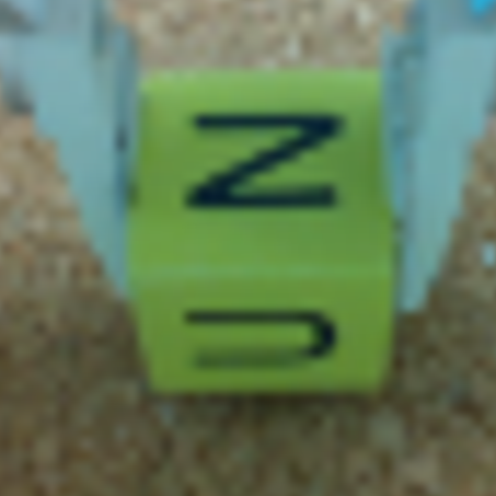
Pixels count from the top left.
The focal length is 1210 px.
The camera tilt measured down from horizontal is 57 deg.
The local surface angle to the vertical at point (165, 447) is 90 deg.
